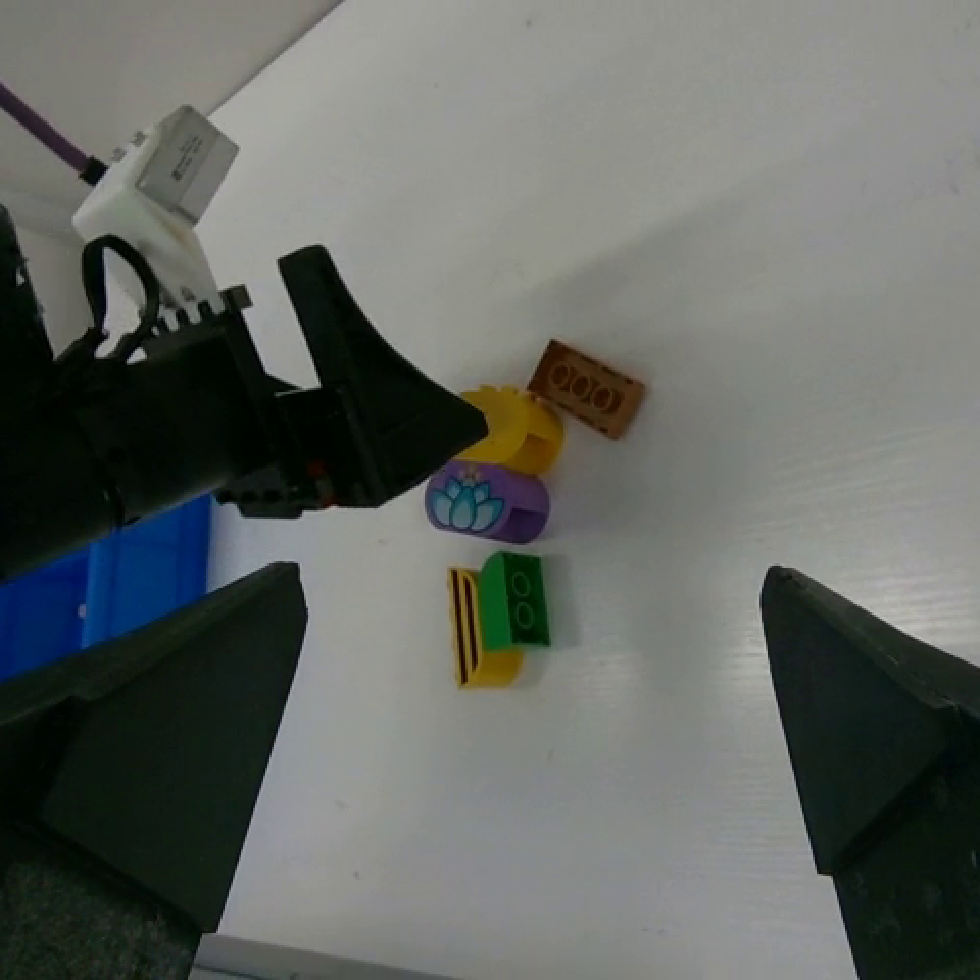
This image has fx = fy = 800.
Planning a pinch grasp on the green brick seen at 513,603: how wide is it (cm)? 3.4 cm
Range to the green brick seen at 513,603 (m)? 0.397 m
